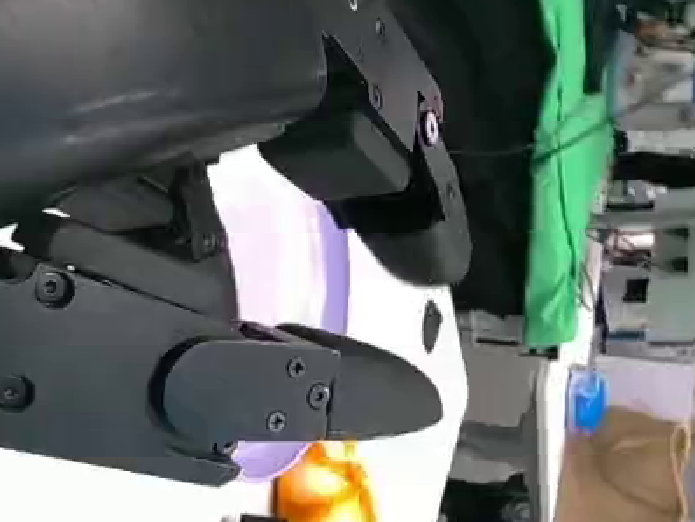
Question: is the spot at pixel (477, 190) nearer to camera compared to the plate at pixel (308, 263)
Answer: no

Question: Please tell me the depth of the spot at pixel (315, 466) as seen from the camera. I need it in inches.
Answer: It's roughly 16.9 in from the lens.

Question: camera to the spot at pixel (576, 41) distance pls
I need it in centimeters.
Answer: Roughly 94.8 cm.

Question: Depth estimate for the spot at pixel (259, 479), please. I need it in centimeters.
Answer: 37.1 cm from the camera.

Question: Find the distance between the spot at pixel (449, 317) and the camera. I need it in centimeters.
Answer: Around 78.2 cm.

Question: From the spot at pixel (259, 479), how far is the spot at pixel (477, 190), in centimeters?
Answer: Approximately 64.0 cm.

